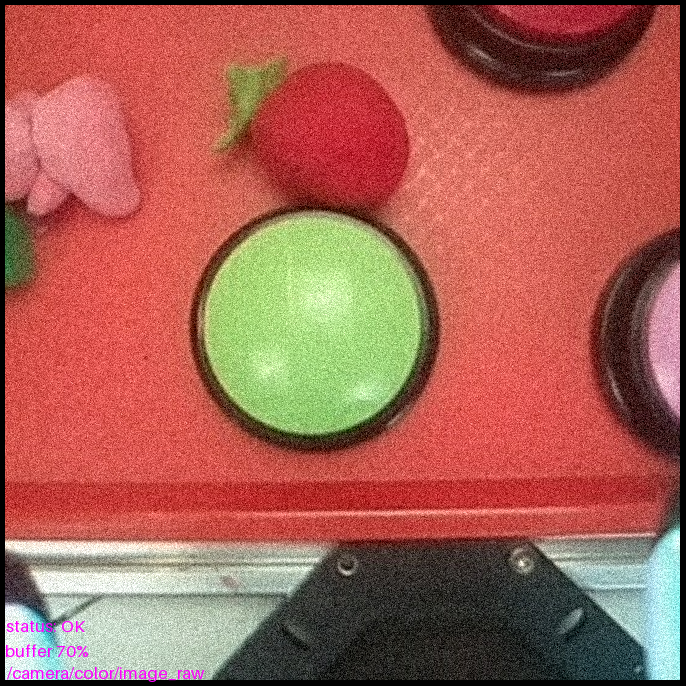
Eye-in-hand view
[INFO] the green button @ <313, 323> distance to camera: 0.26 m
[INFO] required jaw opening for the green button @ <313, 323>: 0.08 m
